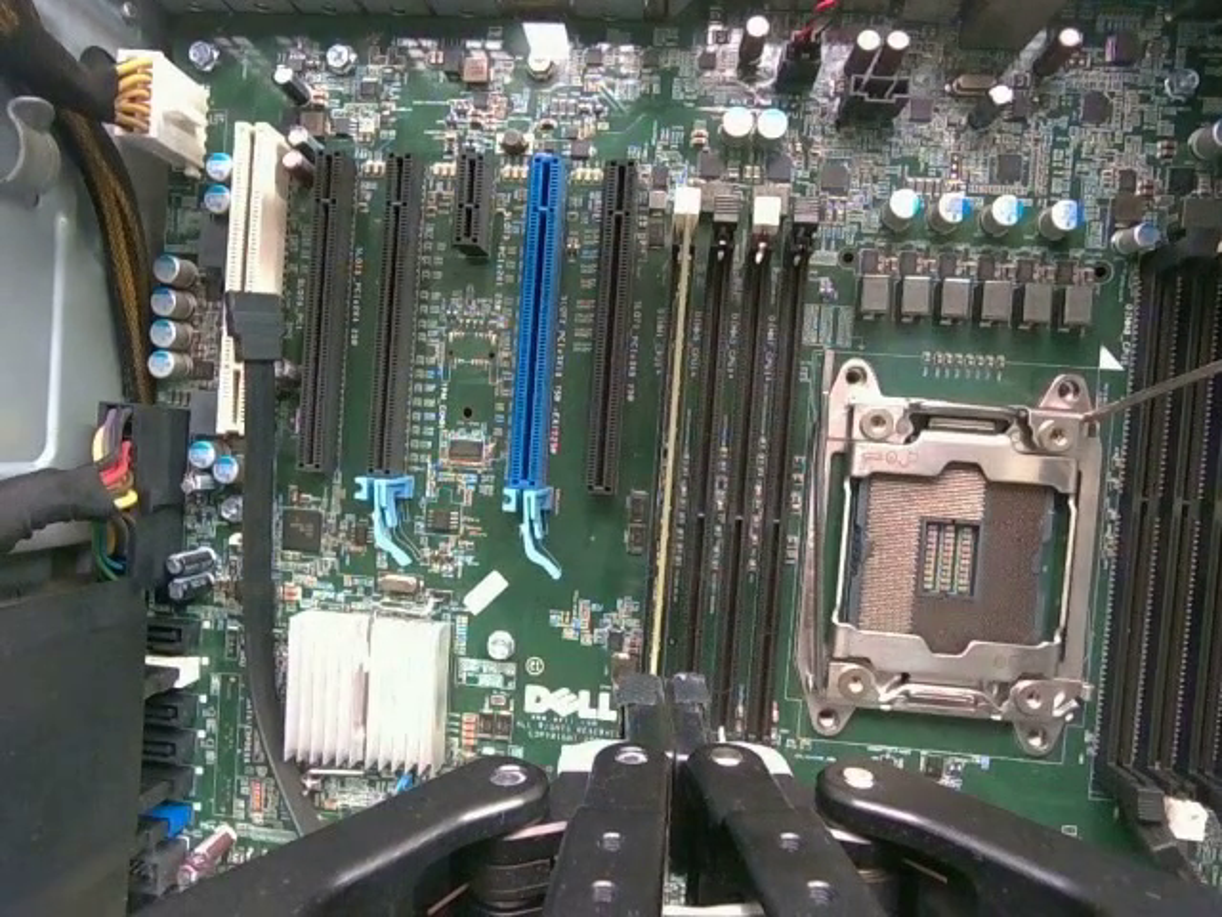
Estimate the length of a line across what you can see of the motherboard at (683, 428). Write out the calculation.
Real size: about 26.1 cm
Endpoints: (193, 435), (1128, 423)
Apparent size = sqrt((1128 - 193)^2 + (435 - 423)^2) = 935 px
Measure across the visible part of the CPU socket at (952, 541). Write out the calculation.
Real size: about 8.4 cm
Endpoints: (940, 714), (962, 403)
Apparent size = sqrt((962 - 940)^2 + (714 - 403)^2) = 312 px
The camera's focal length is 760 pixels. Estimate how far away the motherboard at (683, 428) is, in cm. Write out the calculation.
Depth = focal length * real size / apparent size = 760 * 26.1 / 935 = 21.2 cm
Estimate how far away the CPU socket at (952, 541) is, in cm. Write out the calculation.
Depth = focal length * real size / apparent size = 760 * 8.4 / 312 = 20.5 cm
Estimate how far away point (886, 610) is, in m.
0.20
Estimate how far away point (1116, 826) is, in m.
0.20
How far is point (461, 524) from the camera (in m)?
0.22
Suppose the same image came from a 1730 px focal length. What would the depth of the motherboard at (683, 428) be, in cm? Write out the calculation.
Depth = focal length * real size / apparent size = 1730 * 26.1 / 935 = 48.3 cm
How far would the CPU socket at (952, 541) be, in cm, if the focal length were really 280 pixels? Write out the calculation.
Depth = focal length * real size / apparent size = 280 * 8.4 / 312 = 7.5 cm
